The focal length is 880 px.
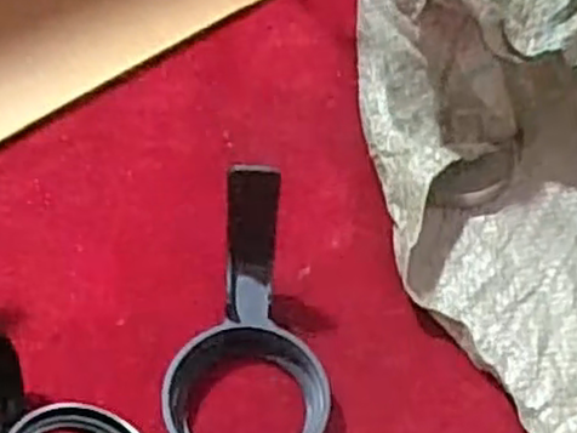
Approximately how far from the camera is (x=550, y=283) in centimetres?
43.0

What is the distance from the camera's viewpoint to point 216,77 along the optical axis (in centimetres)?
49.4

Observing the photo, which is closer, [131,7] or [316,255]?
[316,255]

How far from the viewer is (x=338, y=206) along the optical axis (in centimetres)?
45.4

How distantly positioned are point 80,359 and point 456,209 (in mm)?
198

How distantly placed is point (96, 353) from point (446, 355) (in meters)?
0.165

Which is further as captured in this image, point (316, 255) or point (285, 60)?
point (285, 60)

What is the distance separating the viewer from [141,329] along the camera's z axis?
0.422 meters

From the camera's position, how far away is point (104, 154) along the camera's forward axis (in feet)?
1.539

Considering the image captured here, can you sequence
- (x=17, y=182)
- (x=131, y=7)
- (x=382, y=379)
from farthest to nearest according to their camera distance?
(x=131, y=7)
(x=17, y=182)
(x=382, y=379)

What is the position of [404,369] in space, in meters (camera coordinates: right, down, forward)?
(0.054, 0.072, 0.408)

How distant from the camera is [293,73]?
494 mm

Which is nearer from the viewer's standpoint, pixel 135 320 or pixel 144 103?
pixel 135 320

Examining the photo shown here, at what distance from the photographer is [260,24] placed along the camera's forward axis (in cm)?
51.7

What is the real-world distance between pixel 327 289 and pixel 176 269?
0.075 meters

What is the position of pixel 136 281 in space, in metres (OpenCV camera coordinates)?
(-0.074, 0.032, 0.434)

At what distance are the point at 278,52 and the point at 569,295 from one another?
8.15 inches

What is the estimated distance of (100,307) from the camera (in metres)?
0.425

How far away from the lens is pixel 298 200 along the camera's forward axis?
0.455 m

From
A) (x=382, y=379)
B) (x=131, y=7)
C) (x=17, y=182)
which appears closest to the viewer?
(x=382, y=379)

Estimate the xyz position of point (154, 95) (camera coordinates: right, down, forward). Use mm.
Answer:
(-72, -64, 490)

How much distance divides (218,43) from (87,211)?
0.127 meters

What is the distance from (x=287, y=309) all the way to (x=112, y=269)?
0.293ft
